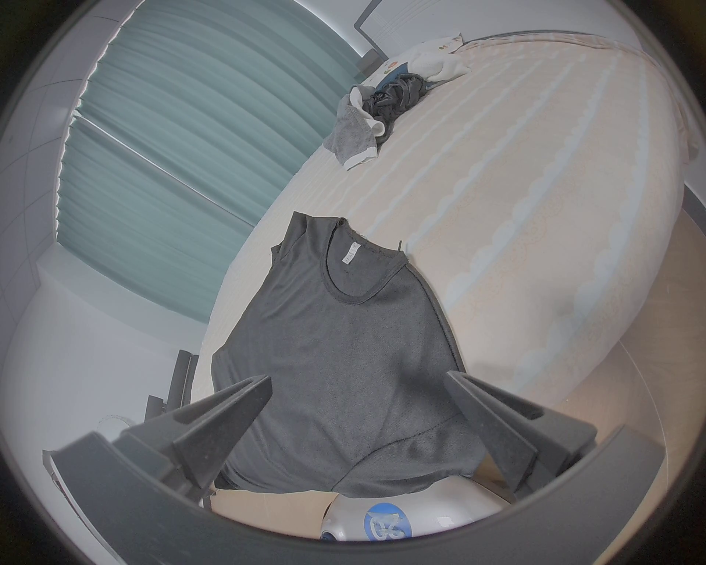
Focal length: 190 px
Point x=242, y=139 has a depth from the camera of 1123 millimetres.
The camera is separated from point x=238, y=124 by 1037 millimetres.
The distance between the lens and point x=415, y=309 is 154 millimetres.
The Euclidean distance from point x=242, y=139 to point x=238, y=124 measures 124 millimetres.
